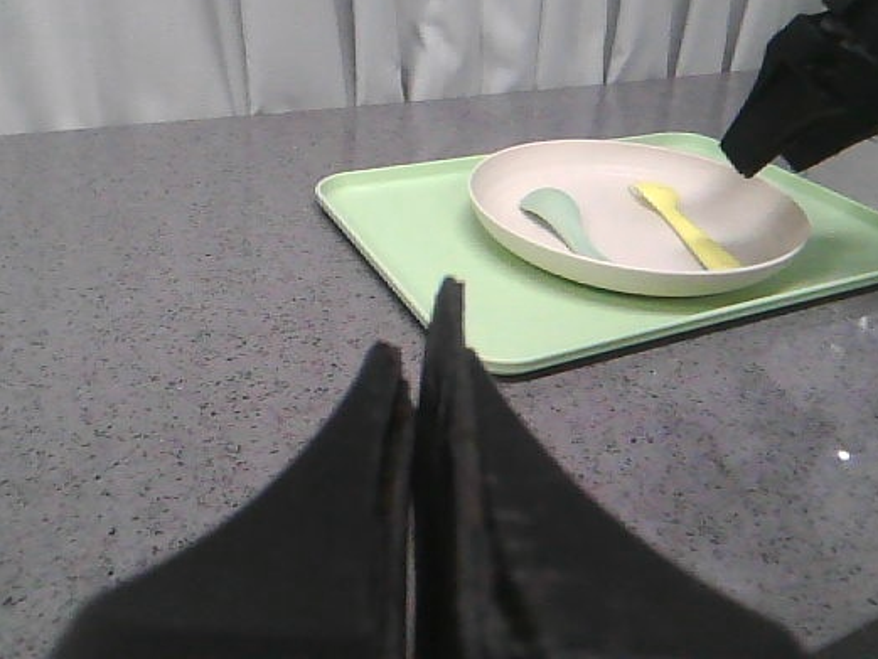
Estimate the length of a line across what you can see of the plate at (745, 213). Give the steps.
Real span ≈ 21.1 cm
Edge pixels: (469, 190), (803, 246)
Span in the image = √((803 − 469)² + (246 − 190)²) = 339 px
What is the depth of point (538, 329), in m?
0.46
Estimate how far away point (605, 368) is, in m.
0.43
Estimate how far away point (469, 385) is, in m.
0.10
